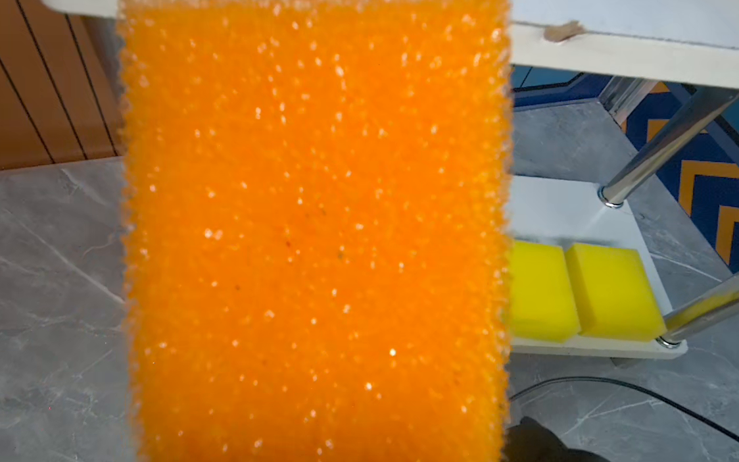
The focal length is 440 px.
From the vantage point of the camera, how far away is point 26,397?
0.360 meters

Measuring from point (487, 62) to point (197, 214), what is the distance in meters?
0.053

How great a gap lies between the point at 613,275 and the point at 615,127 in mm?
376

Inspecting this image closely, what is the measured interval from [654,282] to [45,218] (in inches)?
26.13

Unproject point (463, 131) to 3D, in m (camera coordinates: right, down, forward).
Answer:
(0.015, -0.015, 0.076)

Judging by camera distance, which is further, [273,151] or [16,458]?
[16,458]

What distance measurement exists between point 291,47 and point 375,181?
0.024 m

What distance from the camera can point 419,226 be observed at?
74 millimetres

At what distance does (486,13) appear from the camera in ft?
0.255

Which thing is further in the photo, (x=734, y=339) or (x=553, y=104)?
(x=553, y=104)

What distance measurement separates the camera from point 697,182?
73.1cm

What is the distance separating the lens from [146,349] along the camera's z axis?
65mm

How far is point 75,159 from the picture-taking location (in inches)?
20.72

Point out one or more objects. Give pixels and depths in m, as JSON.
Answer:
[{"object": "orange-topped sponge", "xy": [314, 249], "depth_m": 0.069}]

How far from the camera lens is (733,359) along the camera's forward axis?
1.834ft

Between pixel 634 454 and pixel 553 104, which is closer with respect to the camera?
pixel 634 454

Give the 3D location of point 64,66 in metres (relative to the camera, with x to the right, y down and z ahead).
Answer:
(-0.318, -0.160, 0.434)

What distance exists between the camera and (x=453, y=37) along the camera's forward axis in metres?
0.076
